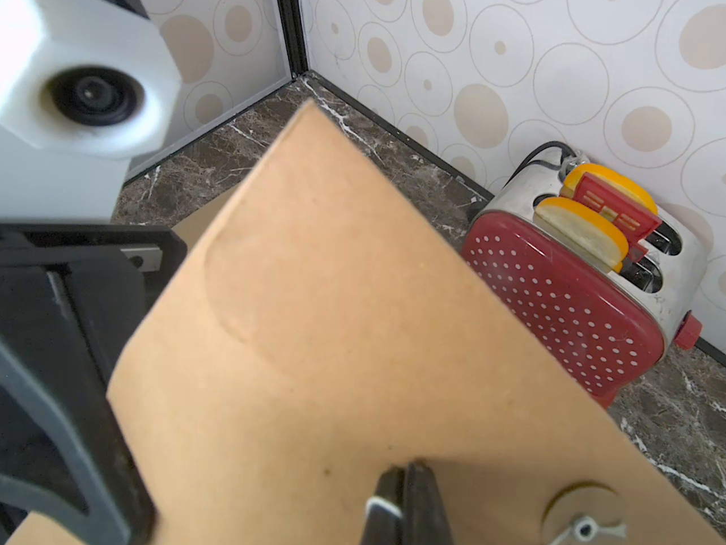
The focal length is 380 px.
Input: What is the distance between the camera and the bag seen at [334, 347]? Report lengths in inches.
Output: 3.4
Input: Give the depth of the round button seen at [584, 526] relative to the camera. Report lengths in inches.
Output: 3.3
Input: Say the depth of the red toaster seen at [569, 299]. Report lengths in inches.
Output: 15.2
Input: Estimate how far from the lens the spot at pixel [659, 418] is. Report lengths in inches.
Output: 18.8
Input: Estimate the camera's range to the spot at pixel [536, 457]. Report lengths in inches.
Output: 3.3
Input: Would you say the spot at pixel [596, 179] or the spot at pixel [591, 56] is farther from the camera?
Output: spot at pixel [591, 56]
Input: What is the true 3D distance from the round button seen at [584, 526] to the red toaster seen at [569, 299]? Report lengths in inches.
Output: 13.7
